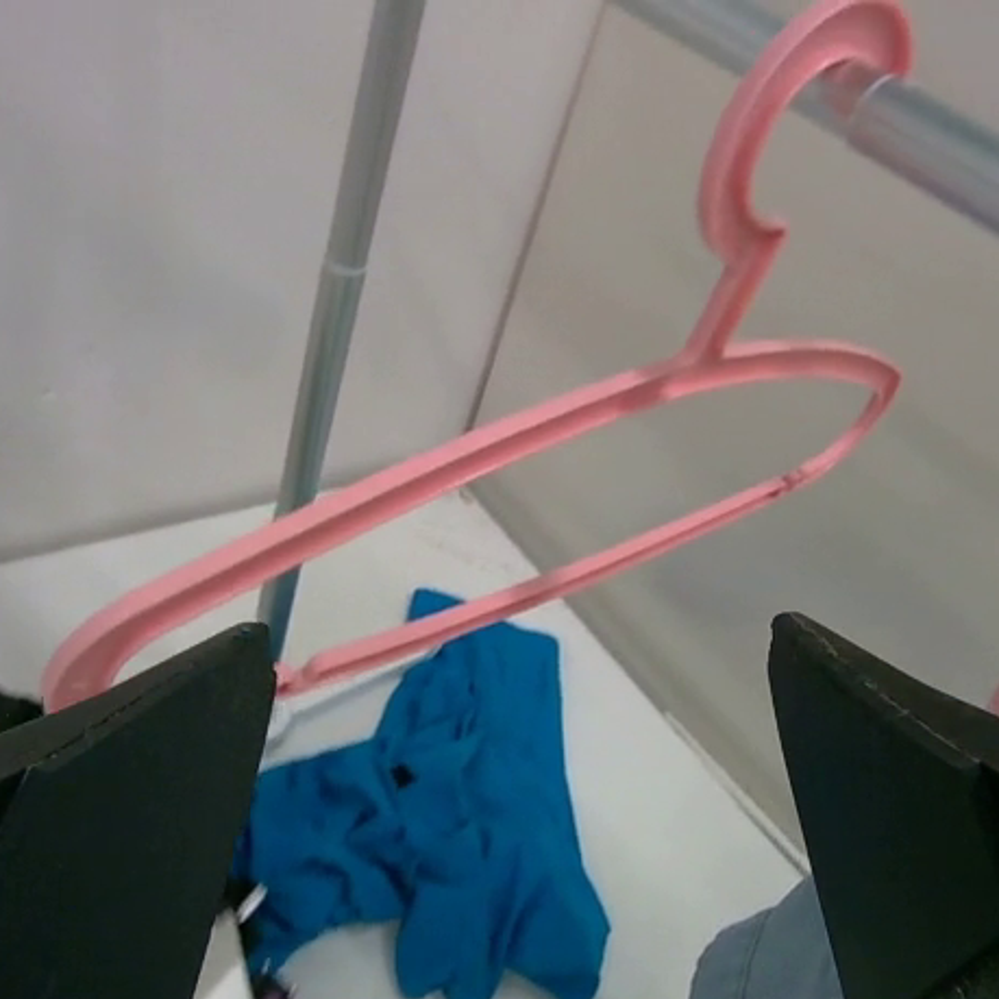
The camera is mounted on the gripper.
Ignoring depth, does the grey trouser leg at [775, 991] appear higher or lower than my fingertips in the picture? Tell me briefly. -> In the picture, the grey trouser leg at [775, 991] appears lower than the fingertips.
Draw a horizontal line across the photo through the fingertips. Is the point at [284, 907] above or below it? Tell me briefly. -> The point at [284, 907] appears below the fingertips in the photo.
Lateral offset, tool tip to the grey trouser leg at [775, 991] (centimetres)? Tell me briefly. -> From here, 9.7 cm right.
